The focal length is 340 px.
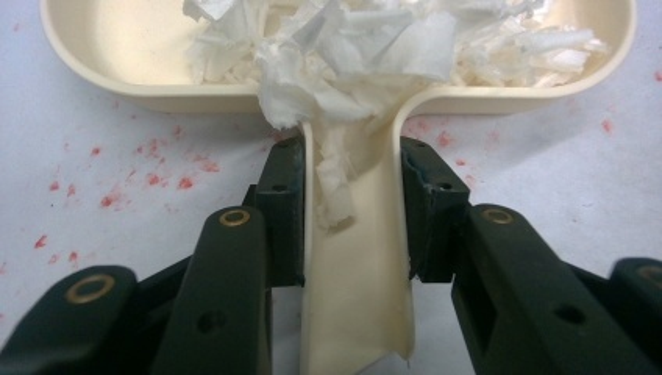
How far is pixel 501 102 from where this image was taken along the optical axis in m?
0.092

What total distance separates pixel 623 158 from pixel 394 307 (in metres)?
0.099

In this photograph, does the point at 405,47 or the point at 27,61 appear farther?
the point at 27,61

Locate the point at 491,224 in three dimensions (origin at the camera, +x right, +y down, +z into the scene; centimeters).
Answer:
(3.3, 0.8, 7.1)

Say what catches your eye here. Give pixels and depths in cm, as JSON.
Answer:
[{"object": "cream dustpan", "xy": [117, 47], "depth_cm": 10.5}]

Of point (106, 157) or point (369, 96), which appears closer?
point (369, 96)

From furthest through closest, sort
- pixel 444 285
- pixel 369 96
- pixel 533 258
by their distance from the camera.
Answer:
pixel 444 285 → pixel 369 96 → pixel 533 258

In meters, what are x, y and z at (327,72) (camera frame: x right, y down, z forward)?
(-0.001, -0.027, 0.081)

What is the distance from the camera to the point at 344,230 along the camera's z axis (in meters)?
0.092

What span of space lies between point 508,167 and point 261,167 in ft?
0.270

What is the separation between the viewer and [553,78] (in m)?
0.094

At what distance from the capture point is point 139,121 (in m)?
0.111

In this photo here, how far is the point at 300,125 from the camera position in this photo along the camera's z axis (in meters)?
0.087

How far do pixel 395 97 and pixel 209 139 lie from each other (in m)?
0.062

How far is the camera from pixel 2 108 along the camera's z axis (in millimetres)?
109

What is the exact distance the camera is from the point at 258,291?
0.056 m

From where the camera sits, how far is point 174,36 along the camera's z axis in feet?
0.349

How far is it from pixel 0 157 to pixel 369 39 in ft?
0.393
